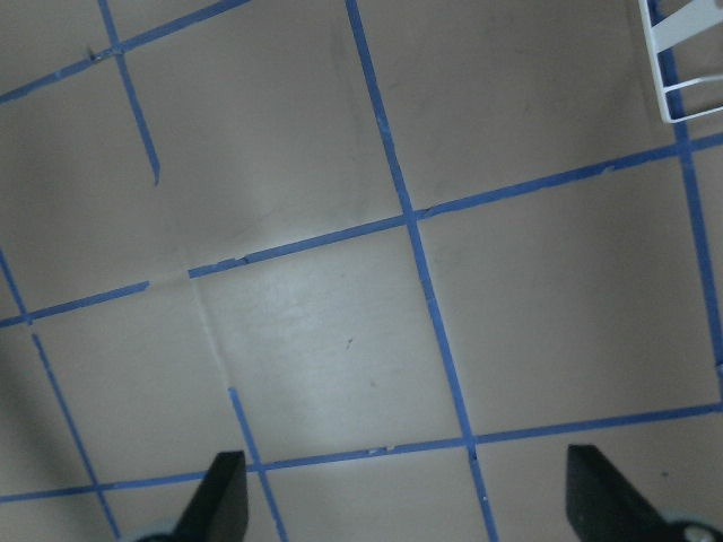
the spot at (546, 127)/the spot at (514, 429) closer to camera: the spot at (546, 127)
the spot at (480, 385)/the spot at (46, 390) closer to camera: the spot at (480, 385)
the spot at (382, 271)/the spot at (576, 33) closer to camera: the spot at (576, 33)
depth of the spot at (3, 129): 58.4 cm
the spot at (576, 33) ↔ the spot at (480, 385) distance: 33.1 cm
